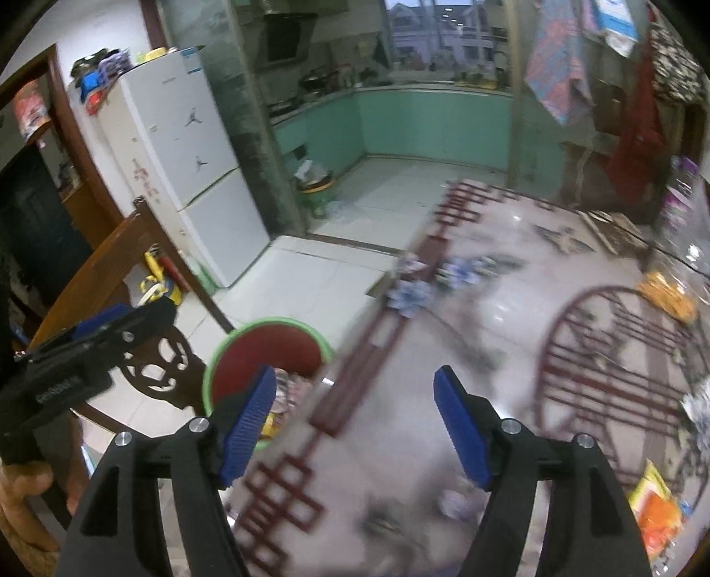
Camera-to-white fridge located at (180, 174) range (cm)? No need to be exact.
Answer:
115
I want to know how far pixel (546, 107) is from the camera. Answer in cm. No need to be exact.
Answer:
59
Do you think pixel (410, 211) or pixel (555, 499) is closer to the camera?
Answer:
pixel (555, 499)
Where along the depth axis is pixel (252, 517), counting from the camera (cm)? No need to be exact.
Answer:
21
